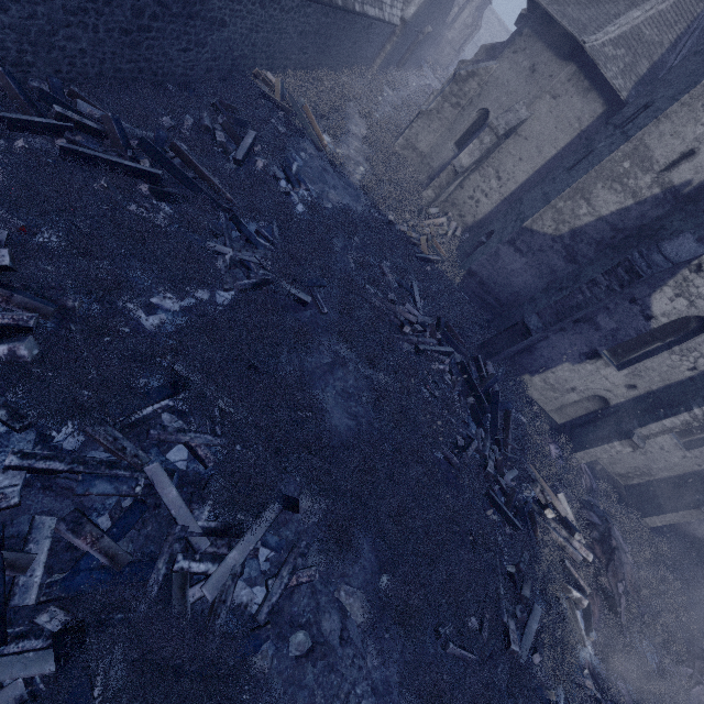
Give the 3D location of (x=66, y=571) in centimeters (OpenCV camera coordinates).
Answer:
(-312, 240, 385)

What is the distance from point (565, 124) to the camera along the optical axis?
43.7 feet

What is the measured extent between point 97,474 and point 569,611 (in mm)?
10494

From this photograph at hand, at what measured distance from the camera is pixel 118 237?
19.1ft

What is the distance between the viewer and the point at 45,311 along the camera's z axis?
4742 mm

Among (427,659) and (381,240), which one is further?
(381,240)

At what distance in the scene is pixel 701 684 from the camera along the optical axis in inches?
384

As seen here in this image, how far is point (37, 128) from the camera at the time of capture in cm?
591

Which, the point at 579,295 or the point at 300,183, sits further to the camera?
the point at 300,183

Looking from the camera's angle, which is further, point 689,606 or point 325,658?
point 689,606

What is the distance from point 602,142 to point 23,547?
54.0ft

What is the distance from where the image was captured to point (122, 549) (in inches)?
162

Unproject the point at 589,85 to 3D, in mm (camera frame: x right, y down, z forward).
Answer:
(8397, -9449, 12469)

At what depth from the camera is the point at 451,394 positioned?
9594 millimetres

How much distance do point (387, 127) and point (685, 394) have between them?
1693cm

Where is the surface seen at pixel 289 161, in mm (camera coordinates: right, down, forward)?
(-1897, -5824, 10742)

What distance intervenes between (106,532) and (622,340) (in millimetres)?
13431

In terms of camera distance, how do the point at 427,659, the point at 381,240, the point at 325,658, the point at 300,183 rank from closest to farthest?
the point at 325,658 < the point at 427,659 < the point at 300,183 < the point at 381,240

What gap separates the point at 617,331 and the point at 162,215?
12.7m

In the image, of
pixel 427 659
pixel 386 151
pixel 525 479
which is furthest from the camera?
pixel 386 151

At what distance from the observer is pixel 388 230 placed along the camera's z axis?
1229 cm

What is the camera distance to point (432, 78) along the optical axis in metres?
36.0

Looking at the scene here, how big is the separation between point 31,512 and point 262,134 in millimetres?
10310
